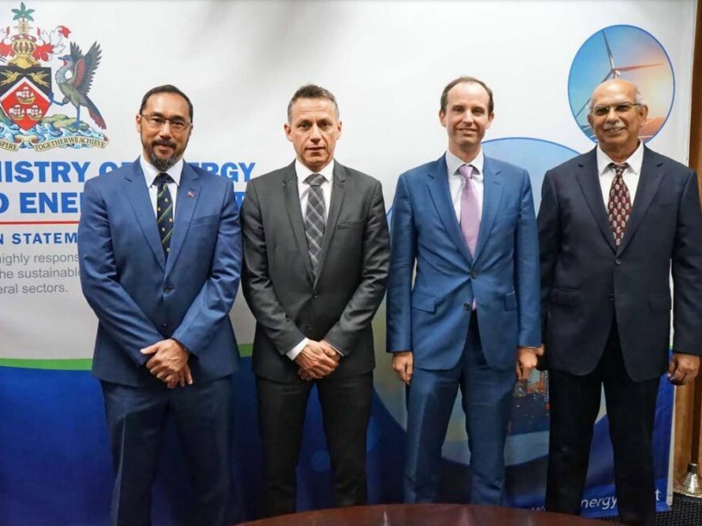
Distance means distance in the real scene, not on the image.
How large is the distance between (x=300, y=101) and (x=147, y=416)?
1289mm

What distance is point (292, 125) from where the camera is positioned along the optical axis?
2511 millimetres

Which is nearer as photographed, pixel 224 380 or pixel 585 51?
pixel 224 380

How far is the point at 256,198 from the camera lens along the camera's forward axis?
2.48m

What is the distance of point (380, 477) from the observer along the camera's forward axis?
10.2 feet

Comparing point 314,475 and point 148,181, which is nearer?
point 148,181

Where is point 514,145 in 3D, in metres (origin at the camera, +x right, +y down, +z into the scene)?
(0.77, -0.55, 3.10)

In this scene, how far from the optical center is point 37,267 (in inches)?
106

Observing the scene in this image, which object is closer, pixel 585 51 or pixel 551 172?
pixel 551 172

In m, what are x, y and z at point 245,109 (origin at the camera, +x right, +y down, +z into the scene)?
(-0.46, -0.66, 2.83)

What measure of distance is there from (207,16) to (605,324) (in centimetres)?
205

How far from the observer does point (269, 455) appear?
2469 millimetres

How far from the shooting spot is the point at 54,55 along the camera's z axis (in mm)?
2640

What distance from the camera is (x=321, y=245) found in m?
2.44

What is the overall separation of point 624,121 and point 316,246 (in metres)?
1.27

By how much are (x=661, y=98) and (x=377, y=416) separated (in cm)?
205

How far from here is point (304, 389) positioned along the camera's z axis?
8.09ft

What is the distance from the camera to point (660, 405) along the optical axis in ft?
10.8

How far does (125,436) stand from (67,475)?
2.33 feet

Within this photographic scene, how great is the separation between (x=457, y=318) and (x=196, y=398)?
1002mm

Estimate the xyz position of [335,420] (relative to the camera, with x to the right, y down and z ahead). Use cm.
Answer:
(-6, 60, 251)
